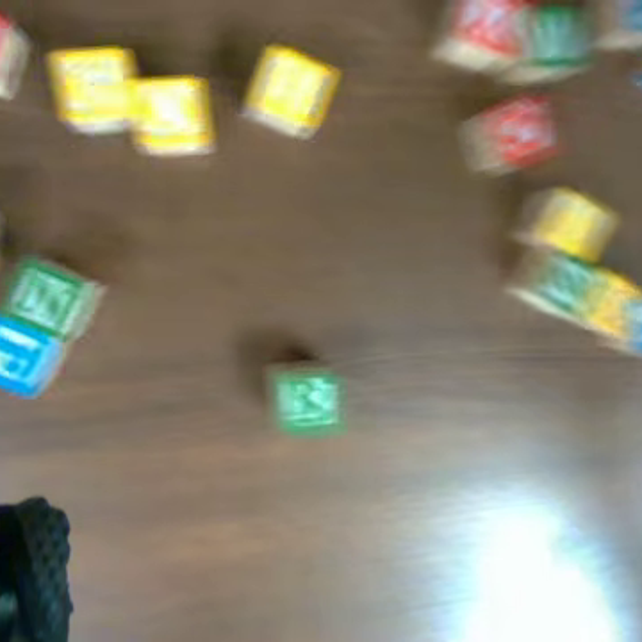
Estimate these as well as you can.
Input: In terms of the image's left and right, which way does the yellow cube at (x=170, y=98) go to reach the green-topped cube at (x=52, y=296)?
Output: left
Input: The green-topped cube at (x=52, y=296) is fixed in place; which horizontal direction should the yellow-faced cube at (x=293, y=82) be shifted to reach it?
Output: left
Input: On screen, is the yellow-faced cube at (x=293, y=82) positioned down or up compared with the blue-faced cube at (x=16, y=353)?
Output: up
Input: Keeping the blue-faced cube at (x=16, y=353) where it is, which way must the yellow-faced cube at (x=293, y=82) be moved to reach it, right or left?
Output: left
